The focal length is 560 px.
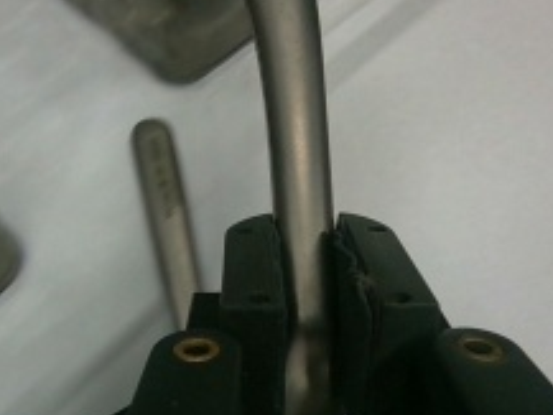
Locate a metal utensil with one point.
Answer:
(291, 131)

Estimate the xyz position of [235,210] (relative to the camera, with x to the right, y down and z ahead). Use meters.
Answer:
(-0.012, 0.001, 0.166)

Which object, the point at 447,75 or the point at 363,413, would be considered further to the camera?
the point at 447,75

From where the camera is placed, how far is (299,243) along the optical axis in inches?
3.54

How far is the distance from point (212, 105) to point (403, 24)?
80 mm

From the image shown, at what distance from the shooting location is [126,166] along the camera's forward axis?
0.171m

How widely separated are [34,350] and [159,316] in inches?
1.32

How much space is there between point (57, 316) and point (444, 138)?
5.20 inches

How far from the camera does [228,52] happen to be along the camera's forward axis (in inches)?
7.53

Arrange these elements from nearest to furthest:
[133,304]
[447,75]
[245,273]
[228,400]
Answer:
[228,400], [245,273], [133,304], [447,75]

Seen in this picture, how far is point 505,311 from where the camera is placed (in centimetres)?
15.8

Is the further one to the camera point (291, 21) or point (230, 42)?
point (230, 42)

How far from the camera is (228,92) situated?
18.8 cm

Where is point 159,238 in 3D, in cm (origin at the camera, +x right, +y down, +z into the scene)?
(-3.4, 0.9, 15.7)

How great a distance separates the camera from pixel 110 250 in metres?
0.157

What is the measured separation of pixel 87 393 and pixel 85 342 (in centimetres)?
1.4

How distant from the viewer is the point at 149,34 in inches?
6.80

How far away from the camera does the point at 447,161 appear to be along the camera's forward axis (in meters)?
0.182
